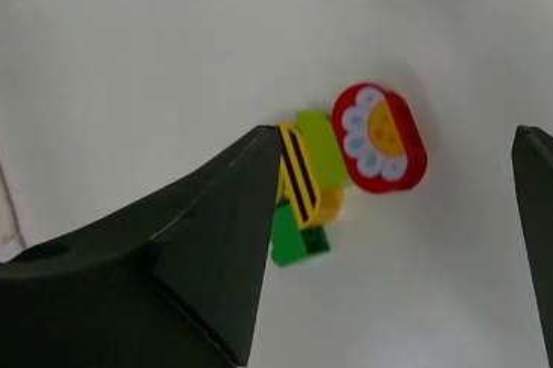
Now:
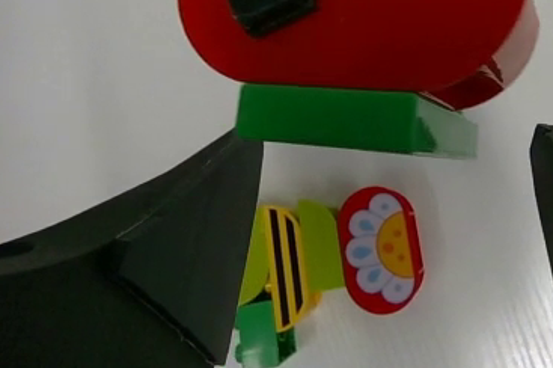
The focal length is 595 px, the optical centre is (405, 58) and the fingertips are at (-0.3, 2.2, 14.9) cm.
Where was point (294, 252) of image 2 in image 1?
[301, 159]
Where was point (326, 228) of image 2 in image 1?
[324, 133]
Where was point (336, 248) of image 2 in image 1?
[335, 145]
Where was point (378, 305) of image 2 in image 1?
[380, 185]
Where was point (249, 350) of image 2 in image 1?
[280, 250]
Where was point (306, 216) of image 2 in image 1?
[306, 126]
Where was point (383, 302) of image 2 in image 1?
[383, 181]
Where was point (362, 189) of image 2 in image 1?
[348, 88]
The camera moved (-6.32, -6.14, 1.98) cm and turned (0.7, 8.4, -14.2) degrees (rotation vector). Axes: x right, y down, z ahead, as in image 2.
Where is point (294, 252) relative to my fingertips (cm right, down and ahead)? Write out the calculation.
Match in image 1: (301, 159)
Lens distortion: small
Without the rotation = (301, 159) rotated by (-0.7, -8.4, 14.2) degrees = (185, 130)
Shift in y = 130 − 252 = -122 px
Pixels from centre = 130 − 58 = 72 px
Depth = (focal length × move down − pixels from centre × move ahead) / shift = (595 × (-6.14) − 72 × 1.98) / (-122) = (-3653.3 − 142.56) / (-122) = -3795.86 / (-122) = 31.1 cm
Right of the camera = (x − centre x) × depth / focal length = (294 − 405) × 31.1 / 595 = -5.8 cm
Down from the camera = (y − centre y) × depth / focal length = (252 − 58) × 31.1 / 595 = 10.1 cm
From the fingertips = (right, down, depth) − fingertips = (-5.8, 10.1, 31.1) − (-0.3, 2.2, 14.9) = (-5.5, 7.9, 16.2) cm
If I closed now, would that point be between the fingertips? no
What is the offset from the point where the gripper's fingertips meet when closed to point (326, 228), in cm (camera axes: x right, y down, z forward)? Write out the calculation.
Match in image 1: (324, 133)
Lens distortion: small
Without the rotation = (324, 133) rotated by (-0.7, -8.4, 14.2) degrees = (216, 109)
Shift in y = 109 − 228 = -119 px
Pixels from centre = 109 − 58 = 51 px
Depth = (focal length × move down − pixels from centre × move ahead) / shift = (595 × (-6.14) − 51 × 1.98) / (-119) = (-3653.3 − 100.98) / (-119) = -3754.28 / (-119) = 31.5 cm
Right of the camera = (x − centre x) × depth / focal length = (326 − 405) × 31.5 / 595 = -4.2 cm
Down from the camera = (y − centre y) × depth / focal length = (228 − 58) × 31.5 / 595 = 9.0 cm
From the fingertips = (right, down, depth) − fingertips = (-4.2, 9.0, 31.5) − (-0.3, 2.2, 14.9) = (-3.9, 6.8, 16.6) cm
If I closed now, would that point be between the fingertips? no
